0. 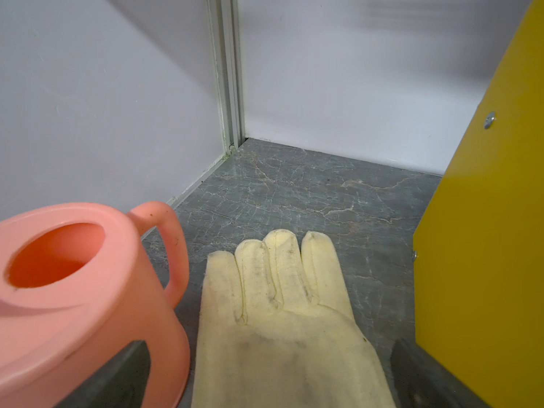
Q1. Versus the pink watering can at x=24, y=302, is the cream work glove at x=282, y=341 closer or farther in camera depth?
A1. farther

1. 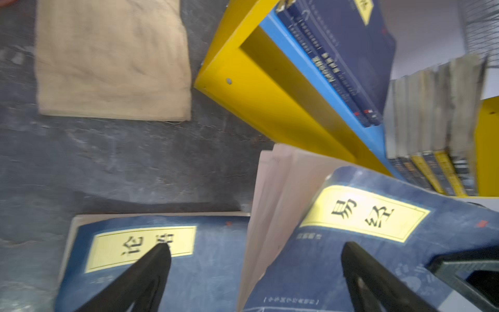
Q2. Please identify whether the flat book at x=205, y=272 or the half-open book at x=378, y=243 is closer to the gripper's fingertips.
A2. half-open book

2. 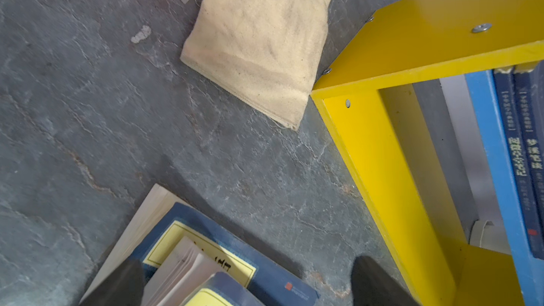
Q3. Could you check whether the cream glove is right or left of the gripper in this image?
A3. right

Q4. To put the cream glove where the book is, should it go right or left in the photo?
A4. right

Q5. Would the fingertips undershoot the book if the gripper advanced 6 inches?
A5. no

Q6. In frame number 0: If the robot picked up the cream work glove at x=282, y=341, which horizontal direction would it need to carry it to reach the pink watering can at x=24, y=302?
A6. left

